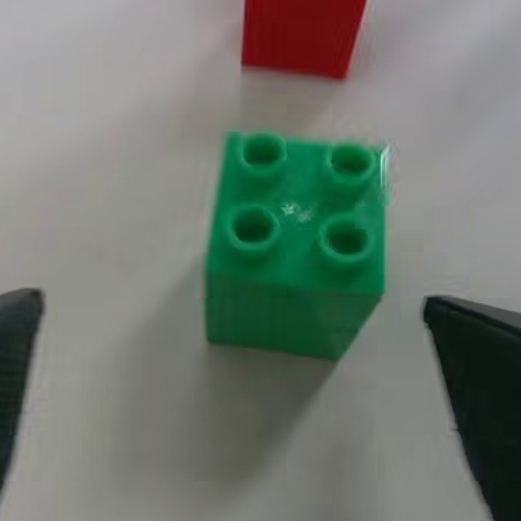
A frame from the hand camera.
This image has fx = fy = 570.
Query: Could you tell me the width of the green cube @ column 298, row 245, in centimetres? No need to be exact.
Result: Around 3cm, I'd say.
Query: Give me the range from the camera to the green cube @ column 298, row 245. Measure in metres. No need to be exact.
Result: It's roughly 0.11m from the lens.
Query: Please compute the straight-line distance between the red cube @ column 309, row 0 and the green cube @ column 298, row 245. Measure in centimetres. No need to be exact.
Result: Straight line: 9cm.
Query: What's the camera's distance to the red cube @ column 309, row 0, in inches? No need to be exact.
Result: 6in, roughly.
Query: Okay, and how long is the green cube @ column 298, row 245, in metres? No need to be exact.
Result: Around 0.05m, longest side.
